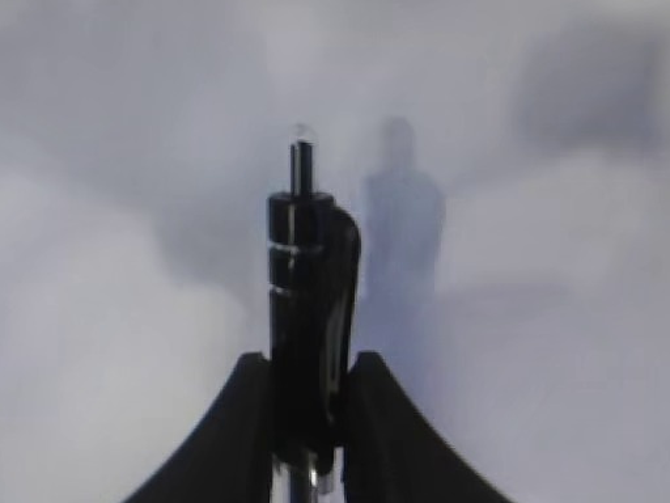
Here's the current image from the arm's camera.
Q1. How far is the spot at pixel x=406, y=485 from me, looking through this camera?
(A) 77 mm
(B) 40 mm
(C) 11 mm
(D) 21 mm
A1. (A) 77 mm

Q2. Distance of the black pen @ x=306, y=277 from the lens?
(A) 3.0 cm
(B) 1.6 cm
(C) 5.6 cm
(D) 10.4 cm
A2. (D) 10.4 cm

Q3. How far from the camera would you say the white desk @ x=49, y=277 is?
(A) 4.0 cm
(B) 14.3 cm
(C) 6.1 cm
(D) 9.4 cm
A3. (B) 14.3 cm

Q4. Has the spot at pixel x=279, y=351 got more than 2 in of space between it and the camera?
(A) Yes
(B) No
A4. (A) Yes

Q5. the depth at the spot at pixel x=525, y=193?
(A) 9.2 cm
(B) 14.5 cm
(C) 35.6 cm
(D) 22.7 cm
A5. (B) 14.5 cm

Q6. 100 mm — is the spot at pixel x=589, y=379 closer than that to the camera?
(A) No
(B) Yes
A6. (A) No

